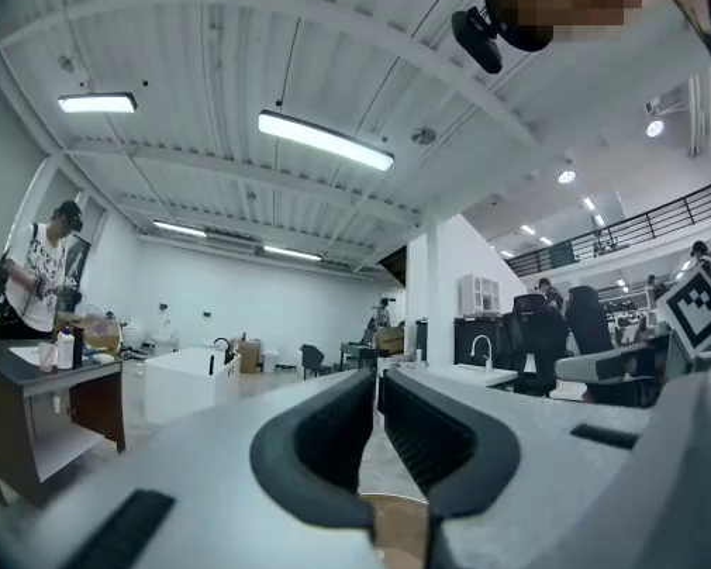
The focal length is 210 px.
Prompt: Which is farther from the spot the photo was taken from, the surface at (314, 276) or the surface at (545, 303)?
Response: The surface at (314, 276)

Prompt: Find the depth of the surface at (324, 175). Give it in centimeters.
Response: 230 centimeters

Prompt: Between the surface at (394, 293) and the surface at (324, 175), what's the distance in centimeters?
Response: 357 centimeters

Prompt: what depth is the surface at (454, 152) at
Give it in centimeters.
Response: 171 centimeters

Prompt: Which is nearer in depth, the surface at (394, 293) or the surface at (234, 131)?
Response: The surface at (234, 131)

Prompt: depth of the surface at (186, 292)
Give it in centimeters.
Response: 376 centimeters

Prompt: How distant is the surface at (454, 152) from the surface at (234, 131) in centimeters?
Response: 220 centimeters

